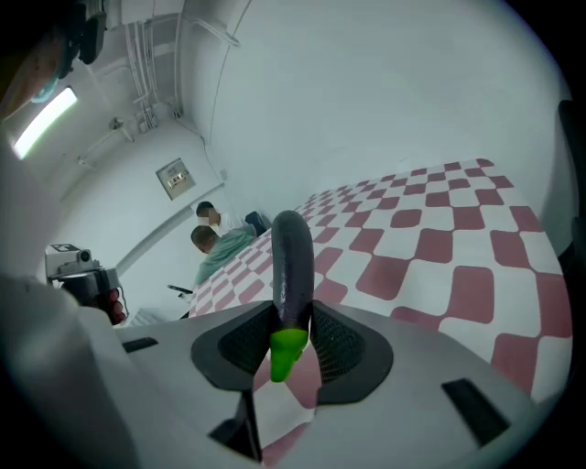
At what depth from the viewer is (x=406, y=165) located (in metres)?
0.474

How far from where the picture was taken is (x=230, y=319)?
69 mm

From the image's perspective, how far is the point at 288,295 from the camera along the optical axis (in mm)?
93

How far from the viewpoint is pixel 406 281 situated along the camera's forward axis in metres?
0.167

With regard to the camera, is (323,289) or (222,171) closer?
(323,289)

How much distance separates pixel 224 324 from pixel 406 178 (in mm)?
676

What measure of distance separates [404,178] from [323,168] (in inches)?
19.14

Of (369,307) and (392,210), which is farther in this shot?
(392,210)

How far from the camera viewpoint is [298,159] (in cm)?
92.1

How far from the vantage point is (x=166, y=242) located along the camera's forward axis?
6.034 feet

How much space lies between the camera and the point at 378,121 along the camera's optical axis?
0.441 m

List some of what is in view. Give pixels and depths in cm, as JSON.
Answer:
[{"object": "eggplant", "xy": [293, 262], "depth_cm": 10.3}, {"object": "green stem", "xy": [287, 351], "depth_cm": 7.9}]

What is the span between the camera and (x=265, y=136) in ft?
3.159

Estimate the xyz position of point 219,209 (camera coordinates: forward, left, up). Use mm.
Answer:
(2298, 1322, 426)

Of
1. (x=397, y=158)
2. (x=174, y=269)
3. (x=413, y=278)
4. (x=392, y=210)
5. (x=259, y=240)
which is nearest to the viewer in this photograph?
(x=413, y=278)

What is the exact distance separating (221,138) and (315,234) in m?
1.853

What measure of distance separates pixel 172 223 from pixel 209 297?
222.2 centimetres

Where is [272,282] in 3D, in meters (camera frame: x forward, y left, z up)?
(0.359, 0.055, -0.134)
